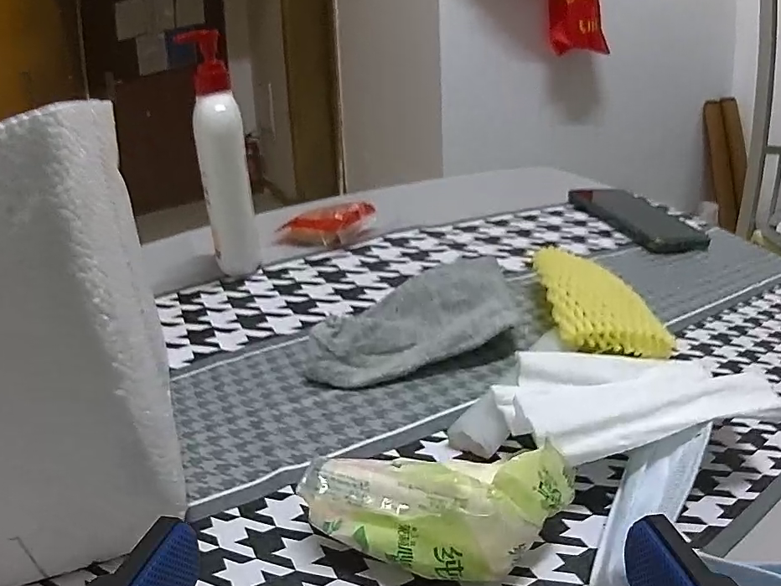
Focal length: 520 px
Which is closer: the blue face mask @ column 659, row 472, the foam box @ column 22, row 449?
The foam box.

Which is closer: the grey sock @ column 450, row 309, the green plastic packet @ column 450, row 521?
The green plastic packet.

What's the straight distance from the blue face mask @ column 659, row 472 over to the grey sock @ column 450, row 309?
Roughly 16 centimeters.

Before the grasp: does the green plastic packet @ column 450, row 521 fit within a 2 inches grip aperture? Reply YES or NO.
YES.

